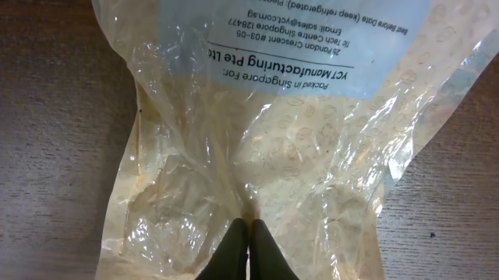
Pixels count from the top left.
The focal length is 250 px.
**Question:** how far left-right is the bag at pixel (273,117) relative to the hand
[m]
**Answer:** right by 0.011 m

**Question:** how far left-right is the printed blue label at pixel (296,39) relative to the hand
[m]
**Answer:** right by 0.018 m

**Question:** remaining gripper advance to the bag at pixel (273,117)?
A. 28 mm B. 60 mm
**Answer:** A

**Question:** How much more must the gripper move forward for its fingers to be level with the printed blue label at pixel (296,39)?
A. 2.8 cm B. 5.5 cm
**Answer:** A

